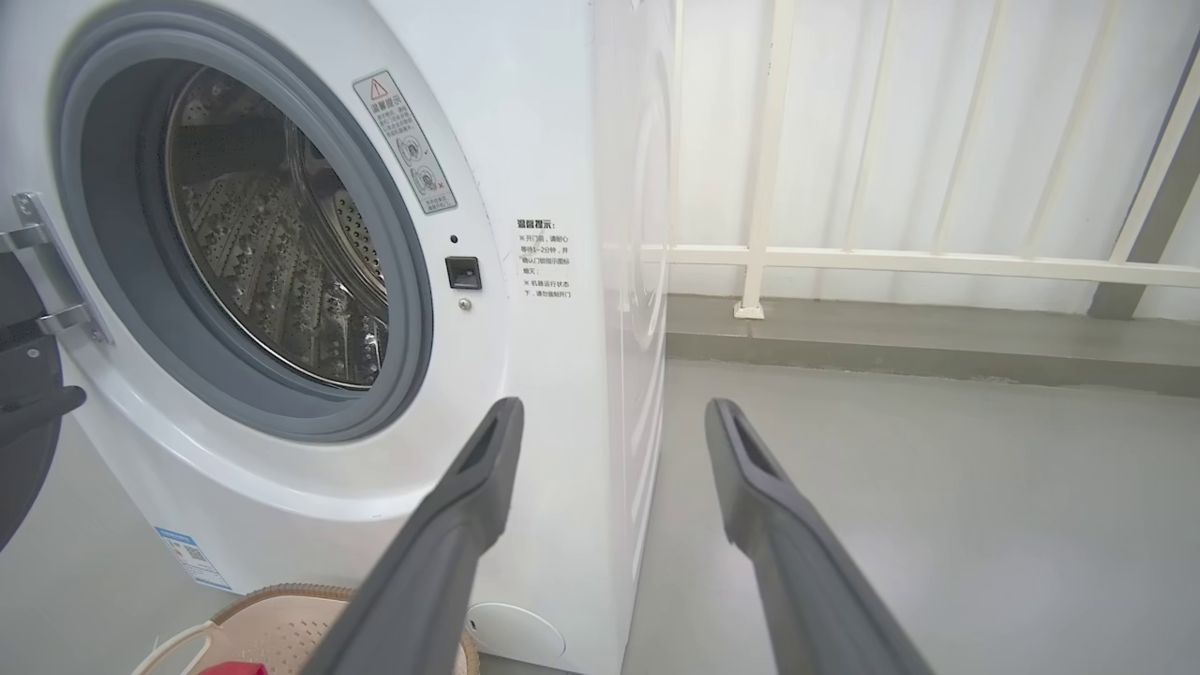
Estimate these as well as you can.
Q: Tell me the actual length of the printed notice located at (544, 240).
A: 4.6 cm.
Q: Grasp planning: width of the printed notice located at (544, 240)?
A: About 3.2 cm, judging by the image.
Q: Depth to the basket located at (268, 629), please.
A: Its depth is about 47.7 cm.
